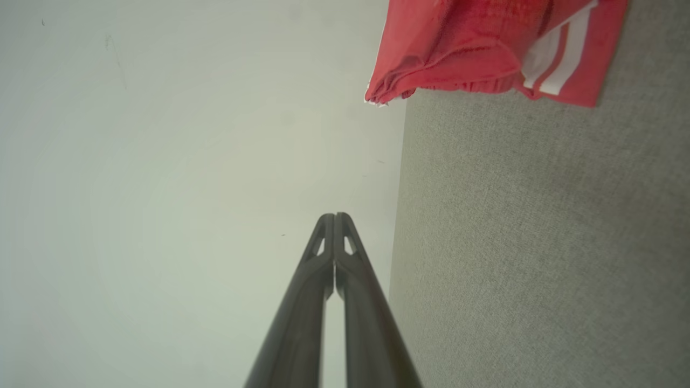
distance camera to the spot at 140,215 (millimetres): 546
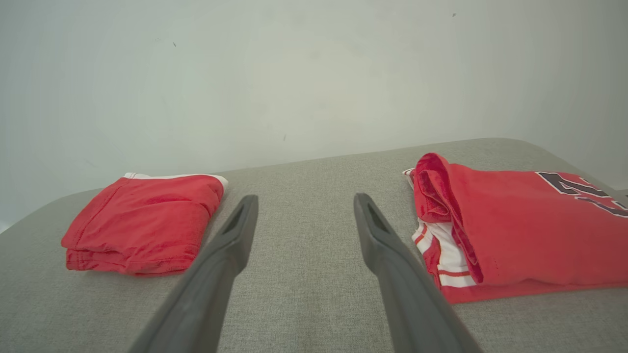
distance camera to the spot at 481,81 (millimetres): 507
